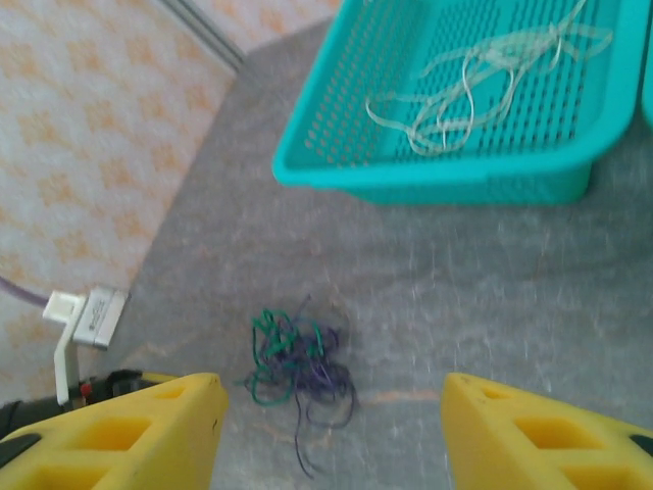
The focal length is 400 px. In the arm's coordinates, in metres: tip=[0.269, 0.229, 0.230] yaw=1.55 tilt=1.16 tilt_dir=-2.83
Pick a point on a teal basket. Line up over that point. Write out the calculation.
Teal basket: pixel (529, 158)
Spot straight below the gripper: (549, 462)
Error right in the picture ≈ 0.051 m (measured in the arm's xy plane; from this camera angle, the point appears left of the landing spot)
Error up in the picture ≈ 0.129 m
Picture right, in the arm's axes = (cos(yaw), sin(yaw)) = (cos(1.55), sin(1.55)) = (0.021, 1.000)
Picture up, in the arm's axes = (-sin(yaw), cos(yaw)) = (-1.000, 0.021)
Move = error right × picture right + error up × picture up = 0.051 × (0.021, 1.000) + 0.129 × (-1.000, 0.021) = (-0.128, 0.054) m
New position = tip + move = (0.269, 0.229) + (-0.128, 0.054) = (0.141, 0.283) m
Length of the move = √((-0.128)² + 0.054²) = 0.139 m
Lined up before the move (within 0.02 m)? 0.139 ≥ 0.02, so no
